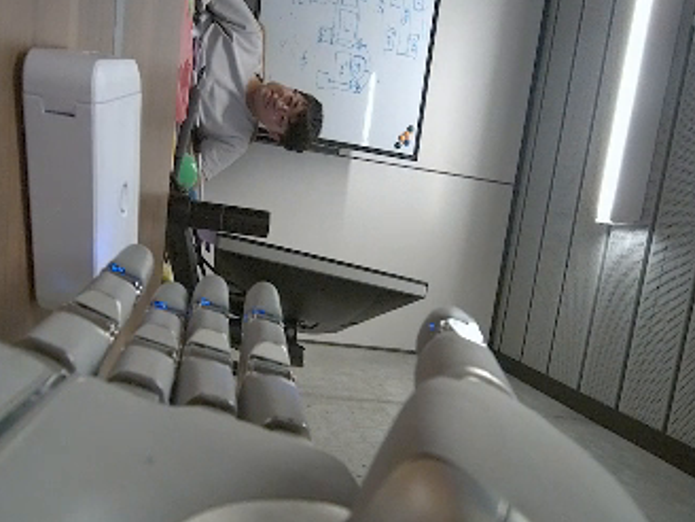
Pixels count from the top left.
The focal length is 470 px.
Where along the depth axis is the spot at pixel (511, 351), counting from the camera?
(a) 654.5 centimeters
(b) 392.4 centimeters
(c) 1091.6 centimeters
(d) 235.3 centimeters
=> (d)
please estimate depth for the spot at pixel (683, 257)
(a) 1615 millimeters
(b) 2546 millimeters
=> (a)
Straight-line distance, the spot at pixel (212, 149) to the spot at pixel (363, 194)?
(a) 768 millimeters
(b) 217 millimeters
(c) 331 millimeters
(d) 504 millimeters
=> (a)
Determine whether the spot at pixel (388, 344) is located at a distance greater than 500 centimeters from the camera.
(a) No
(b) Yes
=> (a)
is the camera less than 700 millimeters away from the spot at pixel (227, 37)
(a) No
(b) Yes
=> (a)
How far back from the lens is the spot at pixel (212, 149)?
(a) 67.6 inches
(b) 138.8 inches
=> (a)
